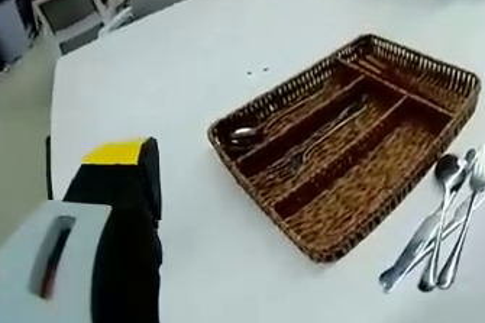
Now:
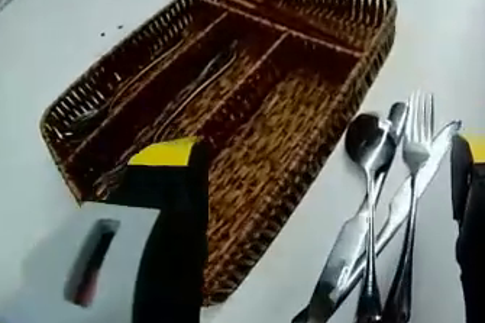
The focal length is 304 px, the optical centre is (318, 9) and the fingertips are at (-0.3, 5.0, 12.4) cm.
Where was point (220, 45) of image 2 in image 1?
[354, 97]
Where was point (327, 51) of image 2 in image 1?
[433, 110]
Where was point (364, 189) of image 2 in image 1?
[442, 199]
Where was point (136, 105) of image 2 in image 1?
[293, 130]
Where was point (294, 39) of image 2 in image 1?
[411, 100]
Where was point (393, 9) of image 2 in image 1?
[478, 86]
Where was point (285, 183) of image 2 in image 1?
[395, 189]
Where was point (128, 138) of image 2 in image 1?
[283, 151]
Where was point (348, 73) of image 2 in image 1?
[444, 126]
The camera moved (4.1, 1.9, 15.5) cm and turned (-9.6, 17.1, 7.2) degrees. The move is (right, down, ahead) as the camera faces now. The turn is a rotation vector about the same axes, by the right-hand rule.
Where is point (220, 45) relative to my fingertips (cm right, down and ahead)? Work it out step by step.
Match in image 1: (354, 97)
Lens distortion: too large to triangulate
Estimated depth ≈ 33.7 cm
Right of the camera ≈ -11.3 cm
Down from the camera ≈ 4.2 cm
From the fingertips = (right, down, depth) - fingertips = (-11.3, 4.2, 33.7) - (-0.3, 5.0, 12.4) = (-11.0, -0.8, 21.3) cm
If I closed now, would that point be between the fingertips? no
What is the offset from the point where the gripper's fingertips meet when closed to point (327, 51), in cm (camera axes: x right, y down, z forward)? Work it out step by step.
Match in image 1: (433, 110)
Lens distortion: too large to triangulate
Estimated depth ≈ 28.6 cm
Right of the camera = (x - centre x) * depth / focal length = (327 - 318) * 28.6 / 304 = 0.8 cm
Down from the camera = (y - centre y) * depth / focal length = (51 - 9) * 28.6 / 304 = 4.0 cm
From the fingertips = (right, down, depth) - fingertips = (0.8, 4.0, 28.6) - (-0.3, 5.0, 12.4) = (1.1, -1.0, 16.2) cm
If I closed now, would that point be between the fingertips? no
